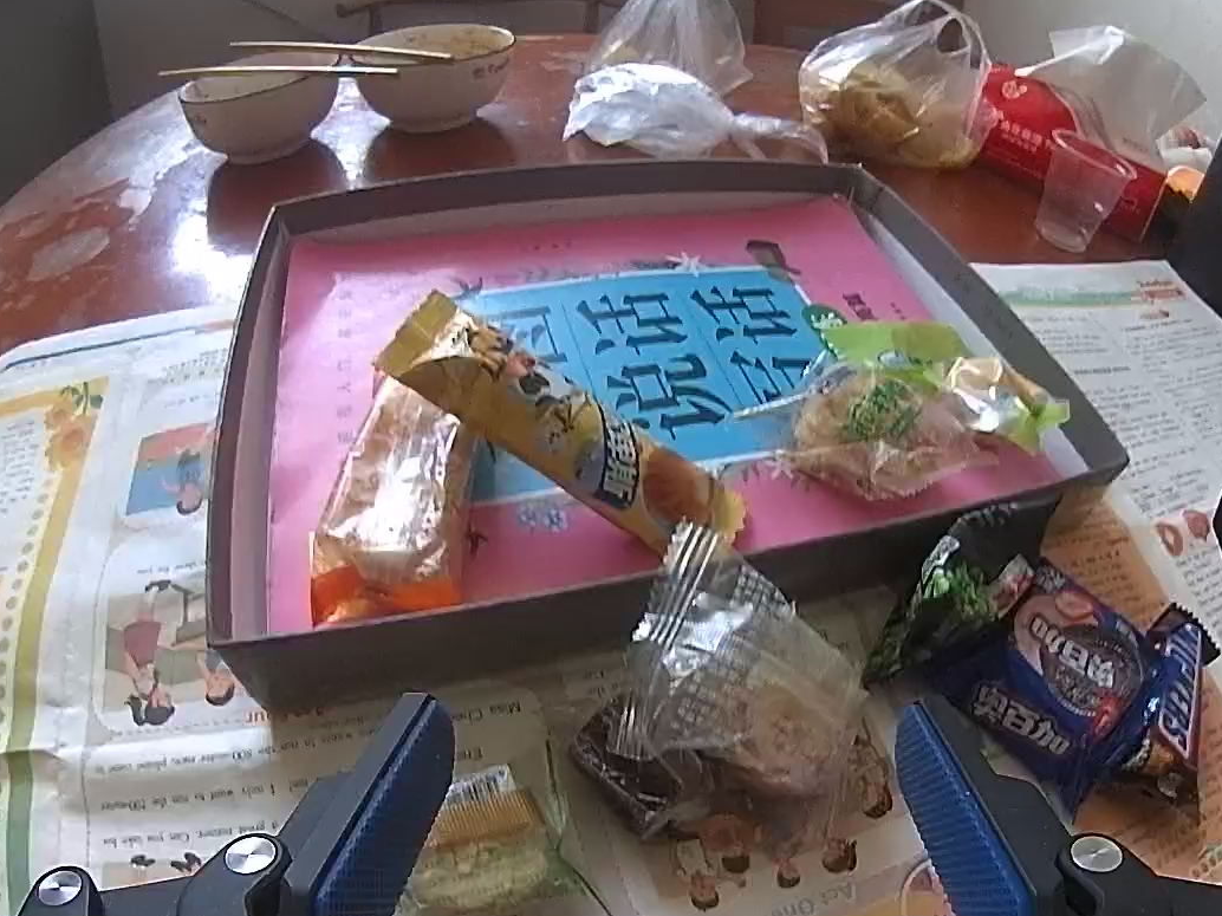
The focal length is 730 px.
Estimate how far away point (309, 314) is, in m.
0.260
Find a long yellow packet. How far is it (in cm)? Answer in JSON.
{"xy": [462, 363], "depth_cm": 19.0}
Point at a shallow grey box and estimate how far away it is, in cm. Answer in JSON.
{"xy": [495, 635], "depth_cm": 17.7}
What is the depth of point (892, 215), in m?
0.344
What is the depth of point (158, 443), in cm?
22.7
